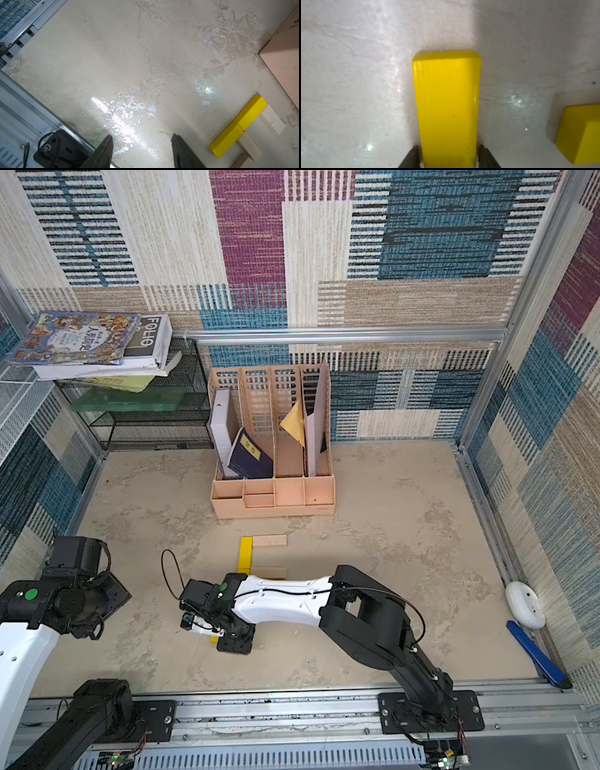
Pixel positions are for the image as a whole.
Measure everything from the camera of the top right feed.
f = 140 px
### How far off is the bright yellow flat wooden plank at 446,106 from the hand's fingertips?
I estimate 44 millimeters.

